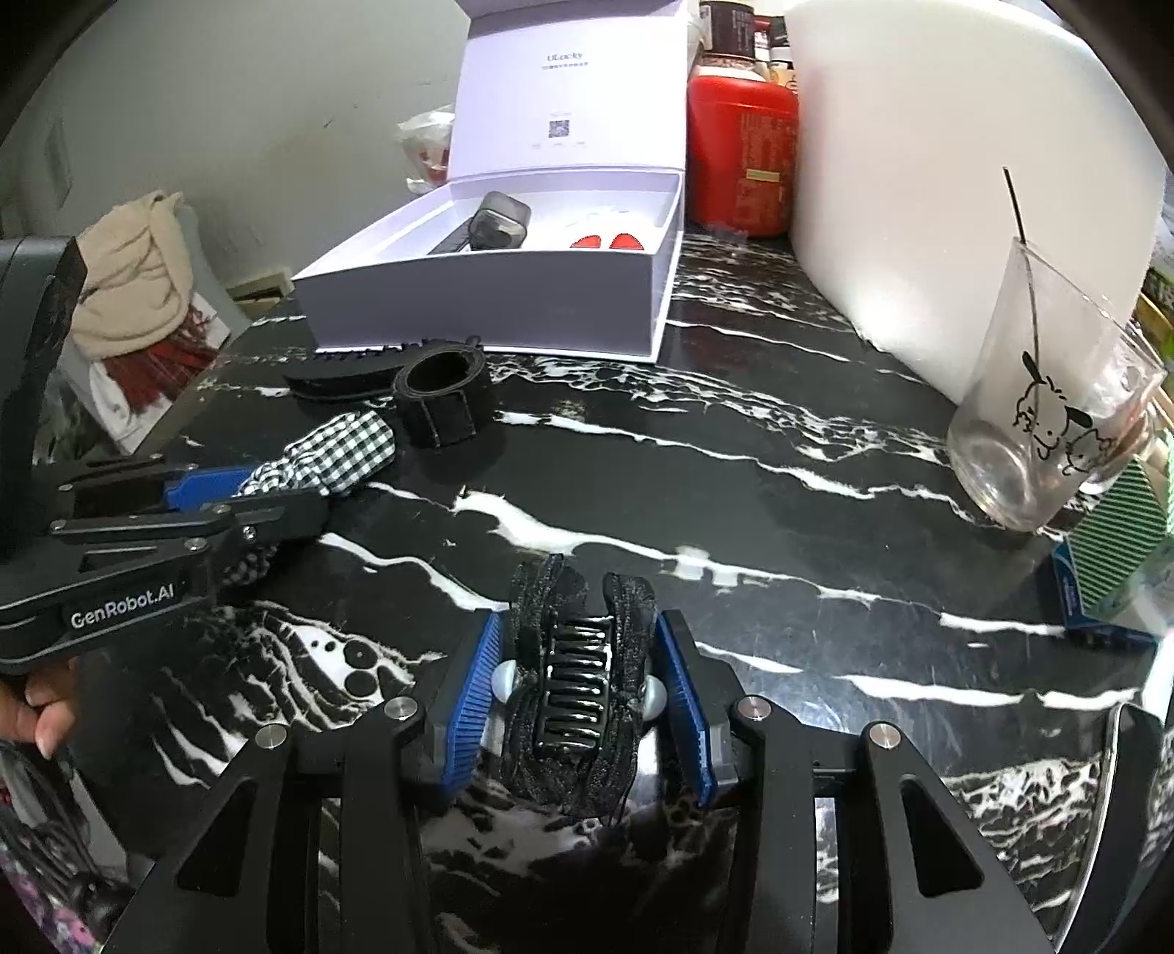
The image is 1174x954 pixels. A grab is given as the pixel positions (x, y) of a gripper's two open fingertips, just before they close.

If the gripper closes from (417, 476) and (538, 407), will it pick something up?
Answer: No

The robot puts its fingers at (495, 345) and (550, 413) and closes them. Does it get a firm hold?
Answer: No

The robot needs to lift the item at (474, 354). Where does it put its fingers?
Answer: [[382, 432], [515, 382]]

